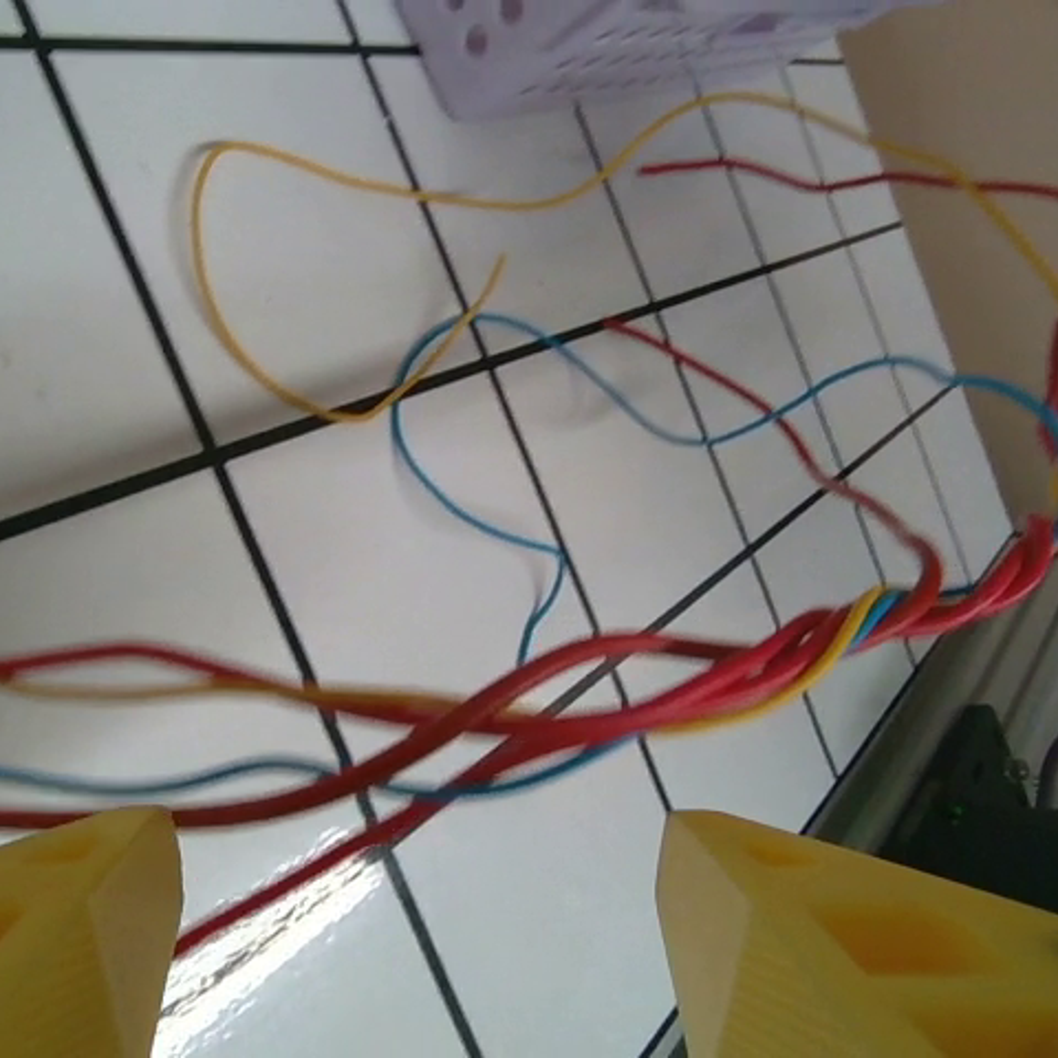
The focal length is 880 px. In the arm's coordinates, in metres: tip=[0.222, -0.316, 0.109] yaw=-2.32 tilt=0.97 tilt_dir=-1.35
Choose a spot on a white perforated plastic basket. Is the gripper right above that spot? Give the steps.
White perforated plastic basket: at (501, 56)
Spot straight below the gripper: (88, 825)
Gap right in the picture ≈ 0.084 m
Gap up in the picture ≈ 0.209 m
Picture right, in the arm's axes = (cos(yaw), sin(yaw)) = (cos(-2.32), sin(-2.32)) = (-0.681, -0.732)
Picture up, in the arm's axes = (-sin(yaw), cos(yaw)) = (0.732, -0.681)
Move = gap right × picture right + gap up × picture up = 0.084 × (-0.681, -0.732) + 0.209 × (0.732, -0.681) = (0.096, -0.204) m
New position = tip + move = (0.222, -0.316) + (0.096, -0.204) = (0.318, -0.520) m
Length of the move = √(0.096² + (-0.204)²) = 0.225 m
Lined up (within 0.02 m)? 0.225 ≥ 0.02, so no
